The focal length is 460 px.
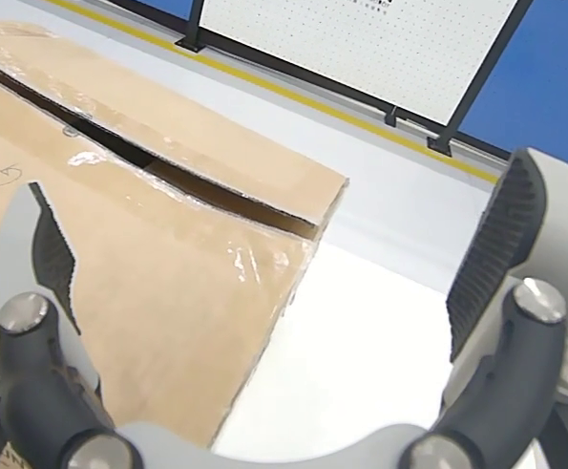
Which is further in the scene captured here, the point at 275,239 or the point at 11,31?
the point at 11,31

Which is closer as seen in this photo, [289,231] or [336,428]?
[289,231]

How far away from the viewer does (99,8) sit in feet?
7.747

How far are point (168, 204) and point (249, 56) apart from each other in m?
2.332

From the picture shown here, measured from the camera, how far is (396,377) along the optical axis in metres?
0.452

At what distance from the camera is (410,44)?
216.2cm

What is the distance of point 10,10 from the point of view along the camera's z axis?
2047mm

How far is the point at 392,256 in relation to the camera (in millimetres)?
1622

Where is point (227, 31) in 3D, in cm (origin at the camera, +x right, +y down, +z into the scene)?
(-31.8, -102.3, 233.4)

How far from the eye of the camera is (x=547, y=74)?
2.078 metres

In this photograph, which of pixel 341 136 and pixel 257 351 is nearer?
pixel 257 351

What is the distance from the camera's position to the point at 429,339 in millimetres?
493

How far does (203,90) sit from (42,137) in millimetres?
1895

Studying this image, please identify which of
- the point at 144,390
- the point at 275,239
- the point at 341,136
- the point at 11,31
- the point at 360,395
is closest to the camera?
the point at 144,390

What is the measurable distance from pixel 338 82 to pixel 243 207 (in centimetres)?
225.0

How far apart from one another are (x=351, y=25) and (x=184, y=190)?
85.16 inches

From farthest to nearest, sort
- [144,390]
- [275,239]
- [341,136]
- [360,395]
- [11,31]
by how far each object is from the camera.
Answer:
[341,136]
[360,395]
[11,31]
[275,239]
[144,390]

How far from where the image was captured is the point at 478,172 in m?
2.296

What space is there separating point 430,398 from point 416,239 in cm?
134.4

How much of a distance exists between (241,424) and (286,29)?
7.218ft

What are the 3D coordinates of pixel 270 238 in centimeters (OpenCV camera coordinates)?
(-0.9, 0.6, 25.6)

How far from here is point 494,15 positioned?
1.983 m

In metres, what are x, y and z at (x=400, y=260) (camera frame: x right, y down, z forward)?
(0.387, 0.112, 1.619)
